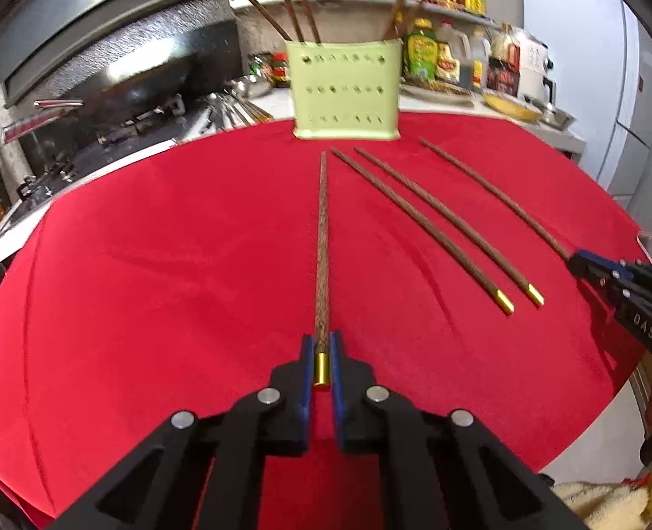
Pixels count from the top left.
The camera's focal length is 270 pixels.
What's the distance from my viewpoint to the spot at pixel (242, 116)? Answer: Approximately 46.0 cm.
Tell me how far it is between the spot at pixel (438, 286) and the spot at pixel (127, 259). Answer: Approximately 24.8 cm.
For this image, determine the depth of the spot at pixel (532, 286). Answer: Approximately 14.9 cm.
